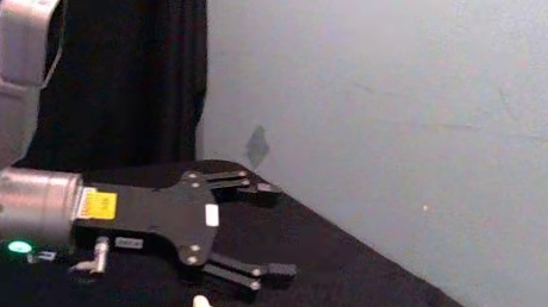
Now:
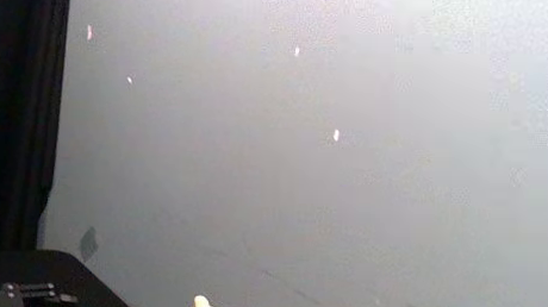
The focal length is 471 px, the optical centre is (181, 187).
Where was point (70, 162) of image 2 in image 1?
[226, 56]
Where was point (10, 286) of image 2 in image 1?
[192, 175]
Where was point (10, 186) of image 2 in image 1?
[162, 93]
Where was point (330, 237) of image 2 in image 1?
out of view
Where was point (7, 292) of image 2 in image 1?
[190, 182]
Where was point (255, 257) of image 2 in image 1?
[526, 123]
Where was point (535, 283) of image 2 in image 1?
out of view
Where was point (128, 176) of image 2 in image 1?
[303, 54]
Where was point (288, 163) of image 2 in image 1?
out of view
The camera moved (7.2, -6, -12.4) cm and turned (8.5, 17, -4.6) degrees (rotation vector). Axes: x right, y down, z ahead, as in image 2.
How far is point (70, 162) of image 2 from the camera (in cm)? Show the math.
Match in image 1: (226, 56)
Lens distortion: small
With the camera's turn undone = (226, 56) rotated by (-8.5, -17, 4.6) degrees = (93, 126)
Parallax in y = 126 - 162 = -36 px
Pixels from centre = 126 - 187 = -61 px
Depth = (focal length * move down - pixels from centre * move ahead) / parallax = (471 * (-6) - (-61) * (-12.4)) / (-36) = (-2826 - 756.4) / (-36) = -3582.4 / (-36) = 99.5 cm
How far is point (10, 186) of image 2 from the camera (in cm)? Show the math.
Match in image 1: (162, 93)
Lens distortion: small
With the camera's turn undone = (162, 93) rotated by (-8.5, -17, 4.6) degrees = (23, 154)
Parallax in y = 154 - 186 = -32 px
Pixels from centre = 154 - 187 = -33 px
Depth = (focal length * move down - pixels from centre * move ahead) / parallax = (471 * (-6) - (-33) * (-12.4)) / (-32) = (-2826 - 409.2) / (-32) = -3235.2 / (-32) = 101.1 cm
